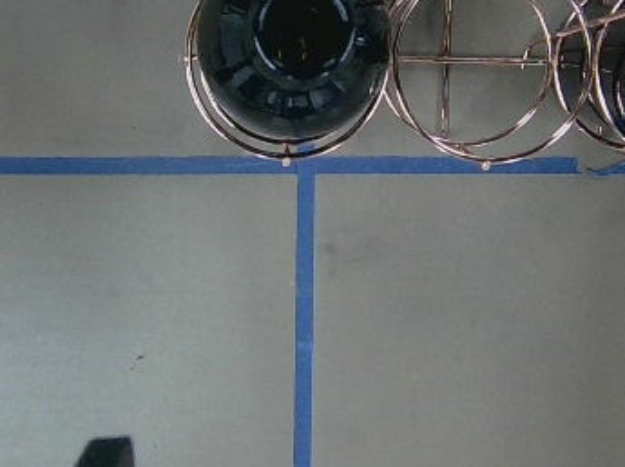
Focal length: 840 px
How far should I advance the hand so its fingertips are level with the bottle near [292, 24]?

Approximately 137 millimetres

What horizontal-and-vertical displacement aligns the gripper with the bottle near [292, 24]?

Left: 23 millimetres / up: 83 millimetres

